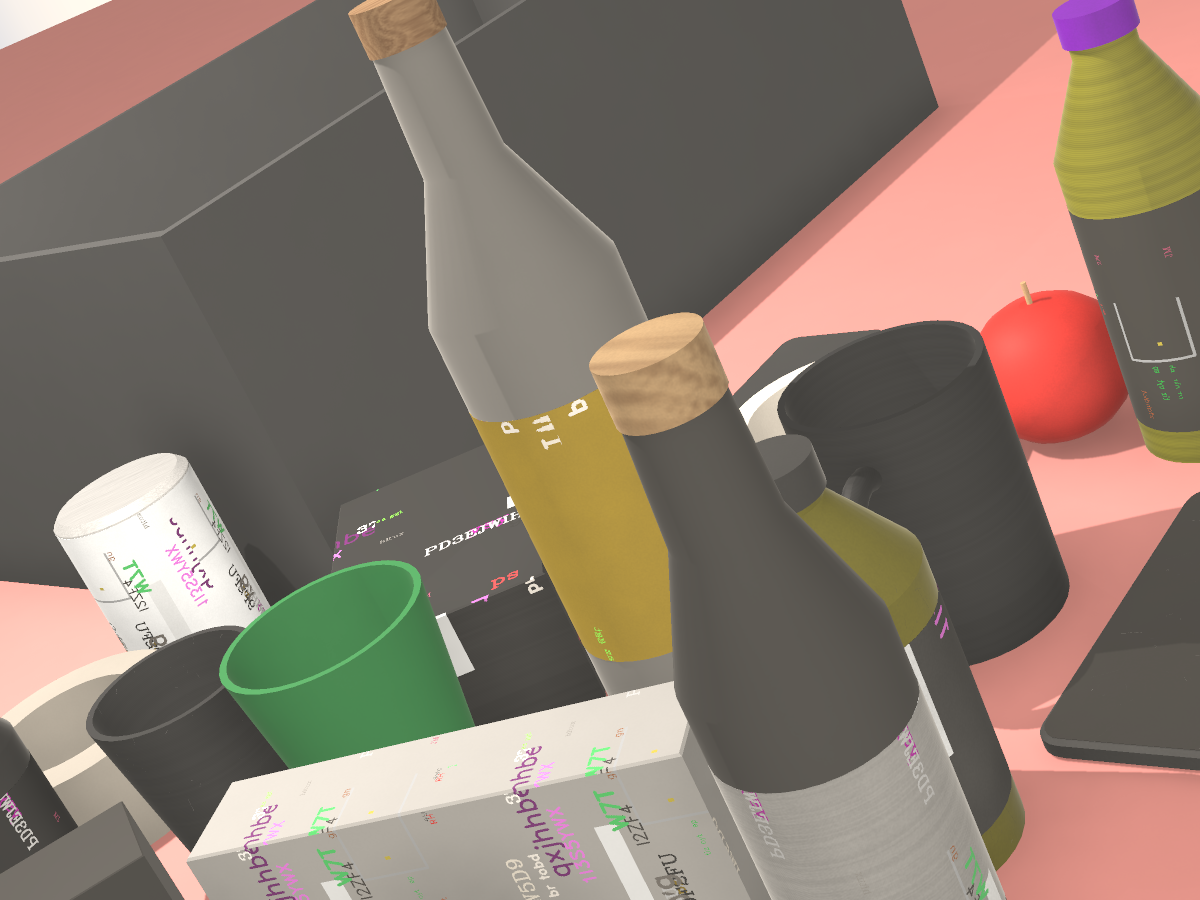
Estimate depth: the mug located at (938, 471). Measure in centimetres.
65.8 cm.
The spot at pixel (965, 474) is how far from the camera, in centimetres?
66.1 cm.
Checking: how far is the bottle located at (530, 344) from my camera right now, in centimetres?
65.4 cm.
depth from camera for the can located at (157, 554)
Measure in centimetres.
90.2 cm.
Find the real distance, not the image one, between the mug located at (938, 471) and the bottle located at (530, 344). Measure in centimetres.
15.2 cm.
